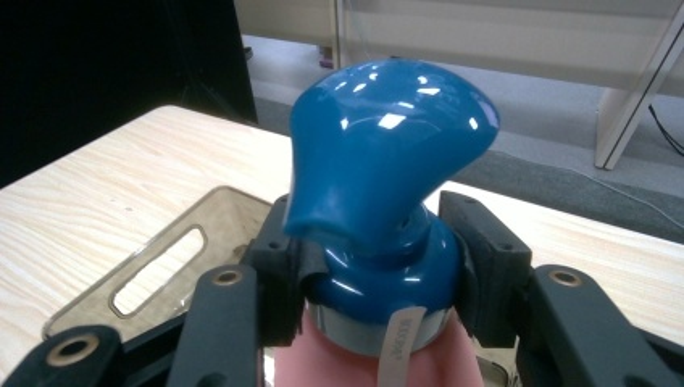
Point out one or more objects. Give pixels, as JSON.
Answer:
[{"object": "pink pump bottle", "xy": [387, 200]}]

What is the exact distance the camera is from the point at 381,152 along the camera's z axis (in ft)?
0.185

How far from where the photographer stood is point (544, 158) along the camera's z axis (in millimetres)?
1541

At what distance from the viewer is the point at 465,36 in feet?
4.664

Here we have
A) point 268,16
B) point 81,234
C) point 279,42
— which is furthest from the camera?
point 279,42

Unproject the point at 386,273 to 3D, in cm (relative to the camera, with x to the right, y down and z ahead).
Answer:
(0.9, 1.7, 7.3)

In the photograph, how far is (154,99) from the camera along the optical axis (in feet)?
4.205

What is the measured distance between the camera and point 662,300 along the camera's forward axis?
11.19 inches

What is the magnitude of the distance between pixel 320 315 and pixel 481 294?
0.116ft

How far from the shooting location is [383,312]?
0.072 metres

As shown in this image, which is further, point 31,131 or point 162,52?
point 162,52

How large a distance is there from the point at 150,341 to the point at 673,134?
2203mm

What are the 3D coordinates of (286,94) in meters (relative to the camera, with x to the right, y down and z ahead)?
(-0.338, -0.607, 2.152)

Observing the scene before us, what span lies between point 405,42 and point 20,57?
4.365 ft

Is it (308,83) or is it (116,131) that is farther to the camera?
(308,83)

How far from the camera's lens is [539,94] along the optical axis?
1.988 meters

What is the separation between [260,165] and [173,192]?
0.361ft

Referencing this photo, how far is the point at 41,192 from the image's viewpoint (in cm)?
44.0
